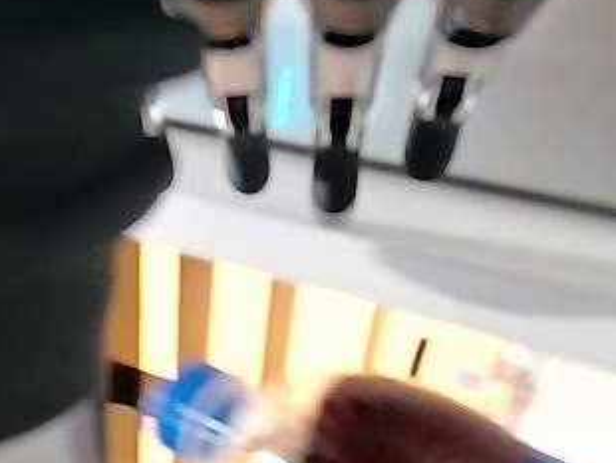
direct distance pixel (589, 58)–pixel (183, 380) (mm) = 143
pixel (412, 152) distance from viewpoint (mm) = 159
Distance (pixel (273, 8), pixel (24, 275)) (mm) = 169
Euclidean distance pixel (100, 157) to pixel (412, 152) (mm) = 112
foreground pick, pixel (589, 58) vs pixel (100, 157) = pixel (100, 157)
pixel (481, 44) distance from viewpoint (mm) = 121
